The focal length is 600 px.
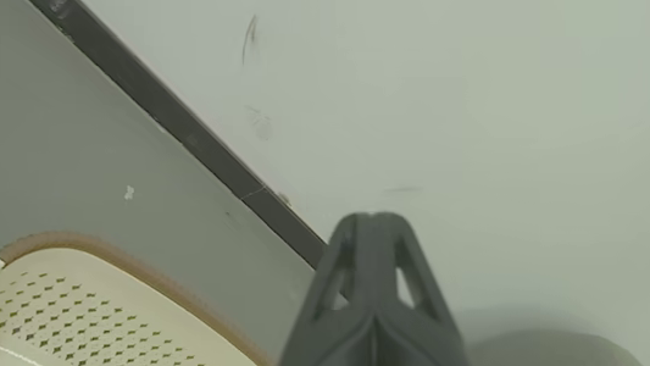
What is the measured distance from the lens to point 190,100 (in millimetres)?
709

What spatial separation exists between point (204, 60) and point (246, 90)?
0.056 meters

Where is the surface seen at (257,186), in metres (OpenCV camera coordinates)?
(-0.083, 0.004, 0.777)

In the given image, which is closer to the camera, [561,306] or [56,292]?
[56,292]

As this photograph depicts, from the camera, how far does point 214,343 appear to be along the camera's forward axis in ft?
1.614

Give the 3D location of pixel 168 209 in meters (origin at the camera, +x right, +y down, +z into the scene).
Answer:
(-0.172, 0.029, 0.695)

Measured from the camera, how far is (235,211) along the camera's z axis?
77.8cm

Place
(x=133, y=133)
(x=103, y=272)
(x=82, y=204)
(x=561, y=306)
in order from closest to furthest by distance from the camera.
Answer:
1. (x=103, y=272)
2. (x=82, y=204)
3. (x=133, y=133)
4. (x=561, y=306)

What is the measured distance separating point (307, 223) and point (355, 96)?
0.705 ft

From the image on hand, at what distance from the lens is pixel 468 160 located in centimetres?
68.2

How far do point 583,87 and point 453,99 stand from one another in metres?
0.134

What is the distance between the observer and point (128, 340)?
497 mm

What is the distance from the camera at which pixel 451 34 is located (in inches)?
23.07

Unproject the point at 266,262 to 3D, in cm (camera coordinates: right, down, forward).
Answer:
(-7.2, 10.1, 78.8)

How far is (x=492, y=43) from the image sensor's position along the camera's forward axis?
0.582 meters

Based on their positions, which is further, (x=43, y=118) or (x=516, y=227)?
(x=516, y=227)

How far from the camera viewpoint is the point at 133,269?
1.443 feet

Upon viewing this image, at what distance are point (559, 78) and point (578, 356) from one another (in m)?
0.350

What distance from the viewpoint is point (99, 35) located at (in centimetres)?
67.2

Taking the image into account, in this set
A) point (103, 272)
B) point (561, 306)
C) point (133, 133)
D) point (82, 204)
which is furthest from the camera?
point (561, 306)

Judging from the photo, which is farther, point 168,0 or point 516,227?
point 516,227

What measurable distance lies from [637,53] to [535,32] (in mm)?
100

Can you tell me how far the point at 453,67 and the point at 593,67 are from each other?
0.139 m
